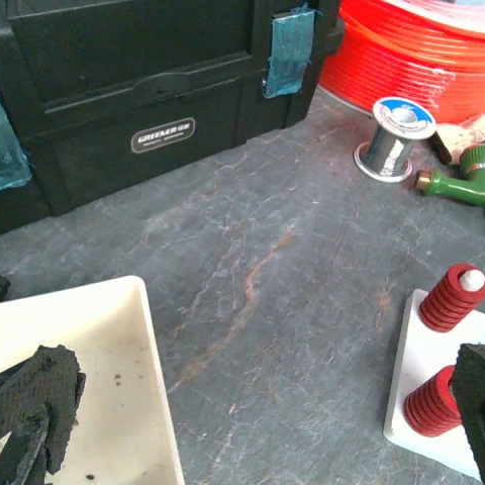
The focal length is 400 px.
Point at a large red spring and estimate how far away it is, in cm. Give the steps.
Location: (461, 290)
Opposite edges: (439, 283), (468, 312)
Apparent size = √((468 − 439)² + (312 − 283)²) = 41 px
Physical size ≈ 2.9 cm
Distance = focal length × physical size / apparent size = 400 × 2.9 / 41 = 28.3 cm
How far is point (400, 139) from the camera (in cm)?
39.4
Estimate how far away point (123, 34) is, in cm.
25.5
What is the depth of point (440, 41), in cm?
41.7
